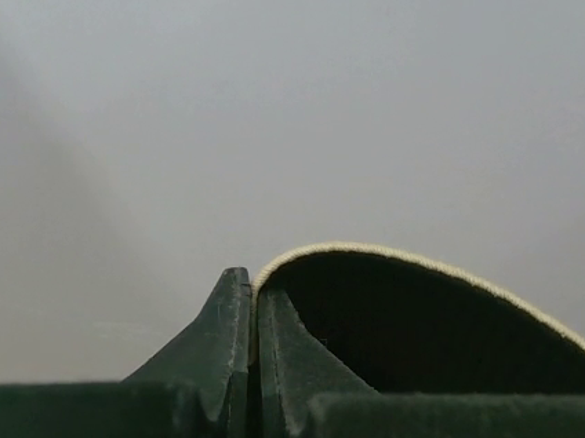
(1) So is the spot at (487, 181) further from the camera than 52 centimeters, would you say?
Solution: No
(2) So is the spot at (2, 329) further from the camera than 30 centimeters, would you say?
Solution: Yes
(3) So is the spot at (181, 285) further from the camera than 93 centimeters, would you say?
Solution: No
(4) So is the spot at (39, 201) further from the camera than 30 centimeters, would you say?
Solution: Yes
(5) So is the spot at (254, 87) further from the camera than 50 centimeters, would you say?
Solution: No
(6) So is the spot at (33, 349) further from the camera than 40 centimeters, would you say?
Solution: Yes
